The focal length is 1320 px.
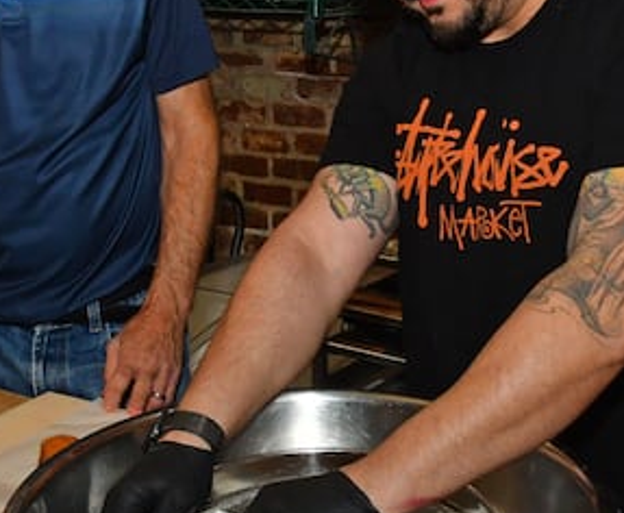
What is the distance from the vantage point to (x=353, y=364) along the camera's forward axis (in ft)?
9.84

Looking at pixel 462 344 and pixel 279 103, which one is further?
pixel 279 103

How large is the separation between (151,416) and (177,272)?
675 millimetres

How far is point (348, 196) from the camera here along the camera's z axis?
65.7 inches

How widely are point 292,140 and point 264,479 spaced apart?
7.00 feet

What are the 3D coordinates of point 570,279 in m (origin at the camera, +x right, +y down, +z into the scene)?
(0.24, 0.02, 1.27)

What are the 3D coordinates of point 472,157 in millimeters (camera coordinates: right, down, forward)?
(188, -117, 1557)

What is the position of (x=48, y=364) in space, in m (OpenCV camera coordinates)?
(-0.42, 0.17, 2.07)

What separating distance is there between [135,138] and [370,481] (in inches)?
42.8

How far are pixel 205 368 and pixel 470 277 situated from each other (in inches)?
14.1

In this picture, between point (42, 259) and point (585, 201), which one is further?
point (42, 259)

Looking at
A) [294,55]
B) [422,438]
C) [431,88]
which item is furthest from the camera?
[294,55]

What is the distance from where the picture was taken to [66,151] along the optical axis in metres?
2.03

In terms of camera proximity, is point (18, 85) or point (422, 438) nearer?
point (422, 438)

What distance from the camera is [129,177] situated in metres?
2.08

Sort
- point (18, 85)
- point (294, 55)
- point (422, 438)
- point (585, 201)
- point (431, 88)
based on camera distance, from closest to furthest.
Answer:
point (422, 438) → point (585, 201) → point (431, 88) → point (18, 85) → point (294, 55)

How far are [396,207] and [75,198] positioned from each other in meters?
0.59

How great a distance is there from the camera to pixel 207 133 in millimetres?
2081

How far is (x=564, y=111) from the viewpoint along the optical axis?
1.48 meters

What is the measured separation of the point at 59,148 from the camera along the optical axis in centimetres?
203

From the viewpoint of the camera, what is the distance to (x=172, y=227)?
2.04 meters

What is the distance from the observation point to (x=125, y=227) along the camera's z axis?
2.09 metres

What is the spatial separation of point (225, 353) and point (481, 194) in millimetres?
358
